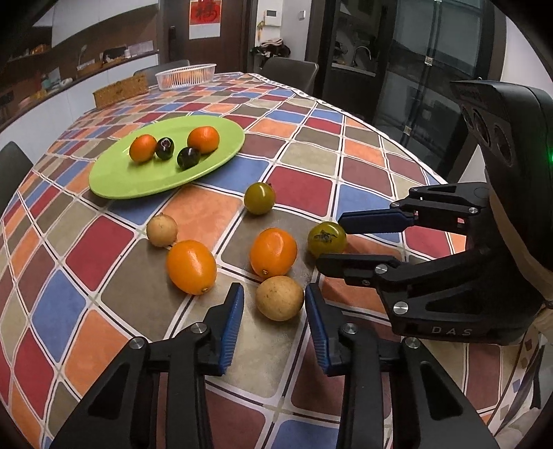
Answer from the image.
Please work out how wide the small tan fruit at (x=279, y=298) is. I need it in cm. roughly 2.6 cm
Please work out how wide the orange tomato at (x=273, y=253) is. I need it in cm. roughly 2.9 cm
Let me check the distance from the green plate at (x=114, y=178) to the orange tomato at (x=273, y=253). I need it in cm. roughly 22.1 cm
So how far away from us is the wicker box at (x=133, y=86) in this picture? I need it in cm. roughly 57.9 cm
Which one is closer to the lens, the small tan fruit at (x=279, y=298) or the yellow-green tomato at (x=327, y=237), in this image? the small tan fruit
